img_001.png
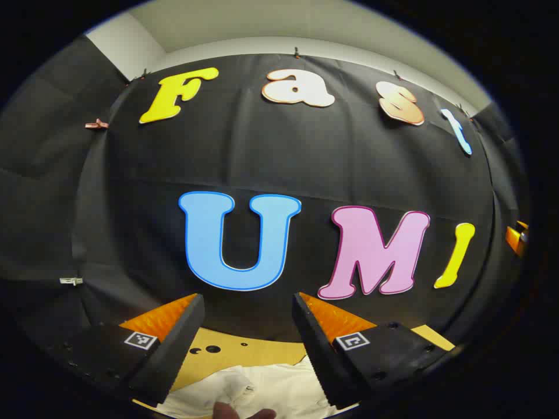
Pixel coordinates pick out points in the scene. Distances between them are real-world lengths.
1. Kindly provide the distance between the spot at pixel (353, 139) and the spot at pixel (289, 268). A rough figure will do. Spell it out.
forty-six centimetres
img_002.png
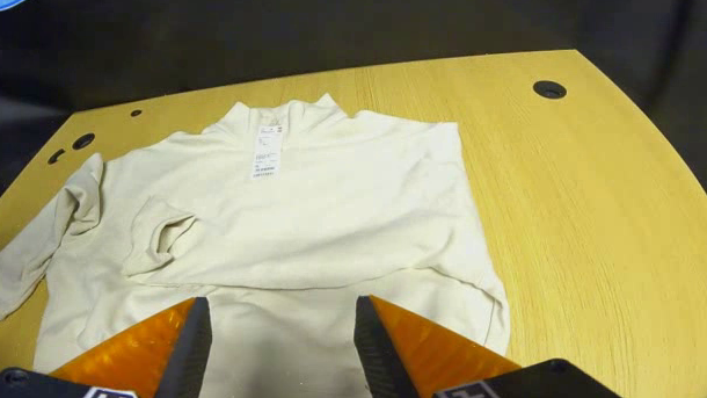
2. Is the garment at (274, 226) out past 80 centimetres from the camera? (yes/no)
no
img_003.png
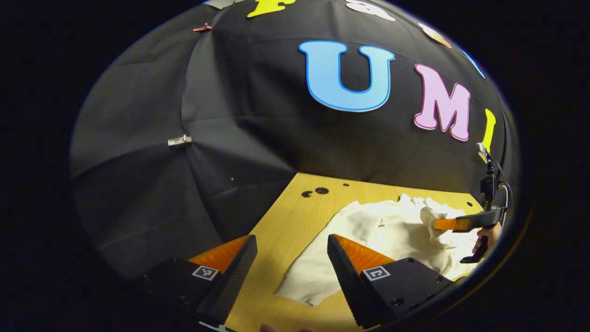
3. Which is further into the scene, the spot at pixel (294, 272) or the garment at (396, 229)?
the garment at (396, 229)
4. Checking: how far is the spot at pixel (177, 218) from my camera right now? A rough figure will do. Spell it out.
forty-three centimetres
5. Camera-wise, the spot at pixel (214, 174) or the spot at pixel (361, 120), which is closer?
the spot at pixel (361, 120)
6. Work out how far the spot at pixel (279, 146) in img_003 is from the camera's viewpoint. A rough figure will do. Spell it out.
sixty-three centimetres
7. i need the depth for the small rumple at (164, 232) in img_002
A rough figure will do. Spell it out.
thirty-seven centimetres
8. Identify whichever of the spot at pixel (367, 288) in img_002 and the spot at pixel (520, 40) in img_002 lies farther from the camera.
the spot at pixel (520, 40) in img_002
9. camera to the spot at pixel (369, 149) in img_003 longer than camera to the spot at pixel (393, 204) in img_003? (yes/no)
yes
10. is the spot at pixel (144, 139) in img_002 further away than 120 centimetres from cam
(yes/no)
no
